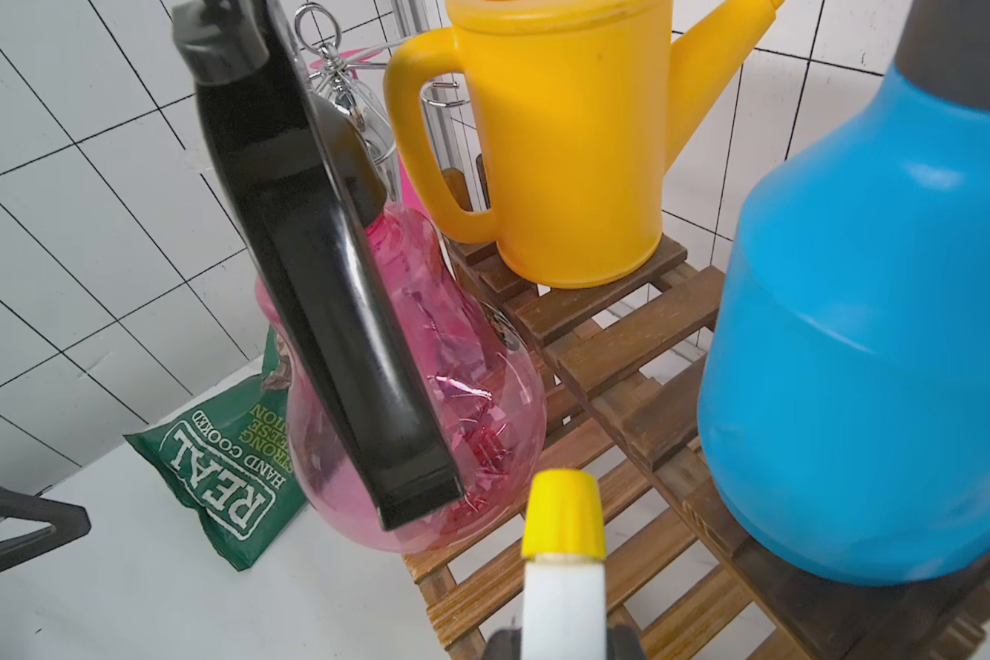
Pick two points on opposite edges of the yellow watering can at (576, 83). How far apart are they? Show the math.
Actual span ~ 12.3 cm
Opposite edges: (450, 17), (685, 140)
Span in pixels = sqrt((685 - 450)**2 + (140 - 17)**2) = 265 px
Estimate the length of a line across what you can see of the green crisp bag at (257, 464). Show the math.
Actual span ~ 14.4 cm
Opposite edges: (210, 399), (294, 515)
Span in pixels = sqrt((294 - 210)**2 + (515 - 399)**2) = 143 px
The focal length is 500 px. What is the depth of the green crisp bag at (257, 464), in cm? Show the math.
Depth = focal length * actual span / span in pixels = 500 * 14.4 / 143 = 50.3 cm
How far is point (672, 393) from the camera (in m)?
0.218
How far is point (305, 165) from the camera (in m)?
0.137
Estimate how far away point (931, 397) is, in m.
0.099
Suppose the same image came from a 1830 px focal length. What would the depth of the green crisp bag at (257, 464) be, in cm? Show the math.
Depth = focal length * actual span / span in pixels = 1830 * 14.4 / 143 = 184.3 cm
